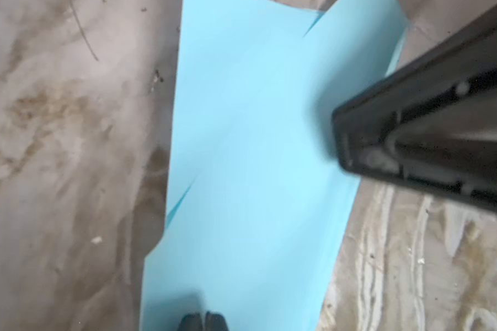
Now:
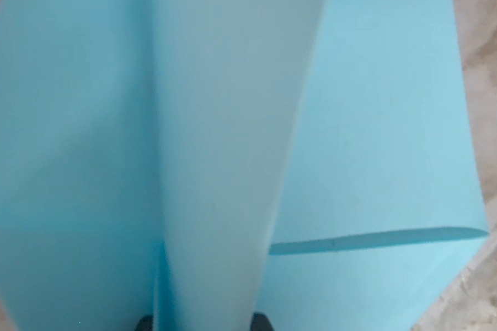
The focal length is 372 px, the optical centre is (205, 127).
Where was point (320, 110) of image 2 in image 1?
out of view
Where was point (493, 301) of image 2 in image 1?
out of view
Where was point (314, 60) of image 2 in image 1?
out of view
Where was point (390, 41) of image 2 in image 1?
out of view
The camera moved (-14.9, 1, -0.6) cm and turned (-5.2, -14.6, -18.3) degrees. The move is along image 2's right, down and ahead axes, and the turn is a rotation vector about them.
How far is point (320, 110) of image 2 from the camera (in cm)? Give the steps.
Match in image 1: out of view, so can't triangulate
Depth by eye ~ 9.9 cm
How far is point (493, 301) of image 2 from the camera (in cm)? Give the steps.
Match in image 1: out of view, so can't triangulate
Depth by eye ~ 10.8 cm
